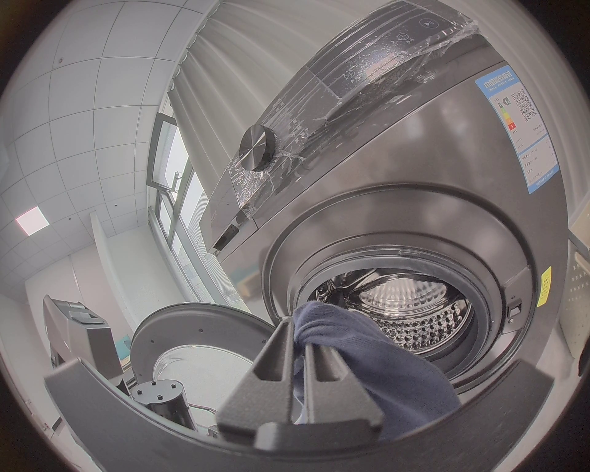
How far apart are the spot at pixel (232,179) and the spot at pixel (381,283) in real space, point to point?

Approx. 51.5 cm

Would you say the spot at pixel (321,131) sits under 20 cm away from the camera? Answer yes or no.

Yes

I want the one farther from the camera, the spot at pixel (329,327) or the spot at pixel (232,179).

The spot at pixel (232,179)

What distance separates the spot at pixel (164,198) from the camera?

Approx. 228.5 cm

Compute the depth of the spot at pixel (381,283) in camera coordinates.

Approx. 47.4 cm

Please identify which of the spot at pixel (239,108) and the spot at pixel (350,178) is nearest the camera.

The spot at pixel (350,178)

Q: distance between the spot at pixel (239,108) and the spot at pixel (350,178)?

Approx. 99.6 cm

